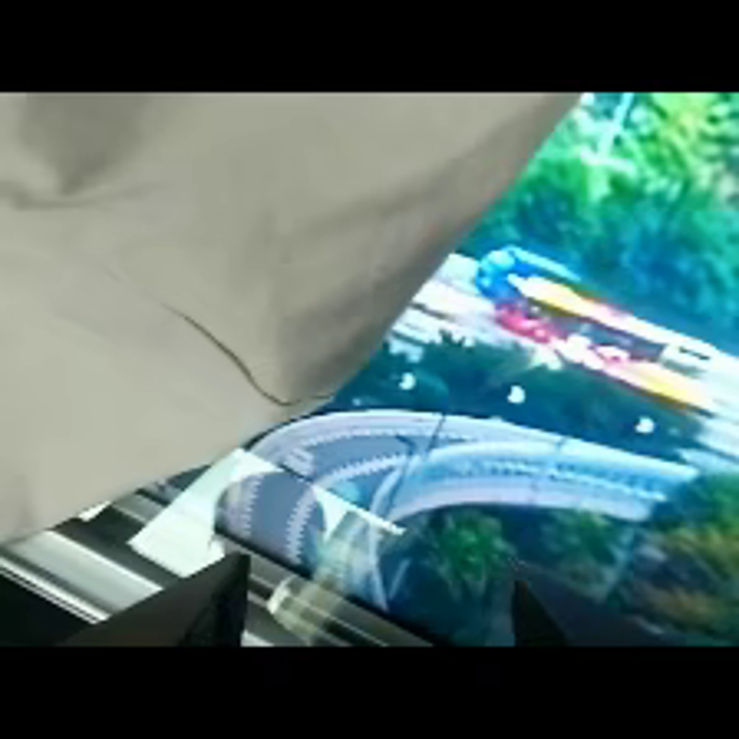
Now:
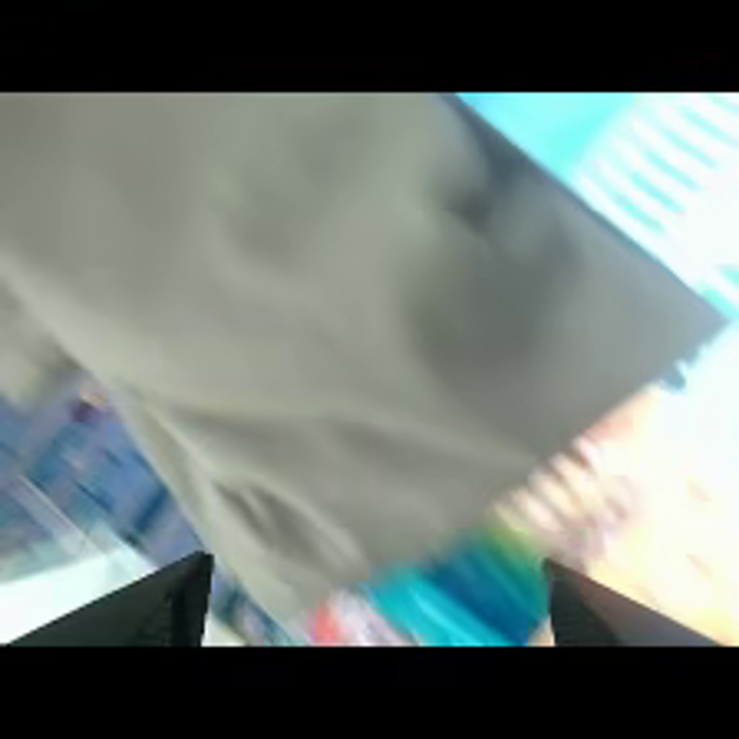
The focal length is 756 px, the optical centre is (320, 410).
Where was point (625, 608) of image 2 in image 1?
on the gripper
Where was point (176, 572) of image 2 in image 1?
on the gripper
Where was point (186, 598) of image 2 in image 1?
on the gripper
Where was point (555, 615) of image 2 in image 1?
on the gripper
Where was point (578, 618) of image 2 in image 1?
on the gripper
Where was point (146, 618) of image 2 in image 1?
on the gripper
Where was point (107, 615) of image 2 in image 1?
on the gripper
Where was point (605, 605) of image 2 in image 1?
on the gripper
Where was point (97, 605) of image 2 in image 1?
on the gripper
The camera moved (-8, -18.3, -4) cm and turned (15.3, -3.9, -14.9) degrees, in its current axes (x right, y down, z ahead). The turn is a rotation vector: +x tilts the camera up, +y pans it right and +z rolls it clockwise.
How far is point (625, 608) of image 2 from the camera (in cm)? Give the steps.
Match in image 1: it moves with the camera, so can't triangulate
Estimated depth ≈ 15.5 cm
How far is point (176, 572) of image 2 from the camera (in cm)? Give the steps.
Match in image 1: it moves with the camera, so can't triangulate
Estimated depth ≈ 17.6 cm
